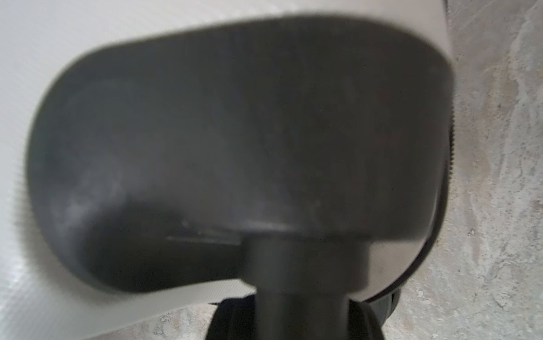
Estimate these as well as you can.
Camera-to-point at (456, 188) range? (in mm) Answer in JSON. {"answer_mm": 212}
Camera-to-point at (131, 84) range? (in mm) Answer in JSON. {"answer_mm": 60}
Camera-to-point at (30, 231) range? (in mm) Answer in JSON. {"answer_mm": 68}
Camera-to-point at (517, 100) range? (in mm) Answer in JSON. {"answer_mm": 204}
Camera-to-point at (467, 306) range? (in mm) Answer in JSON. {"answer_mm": 199}
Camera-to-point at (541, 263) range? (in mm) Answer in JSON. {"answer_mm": 186}
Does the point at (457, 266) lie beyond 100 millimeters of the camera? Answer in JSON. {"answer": true}
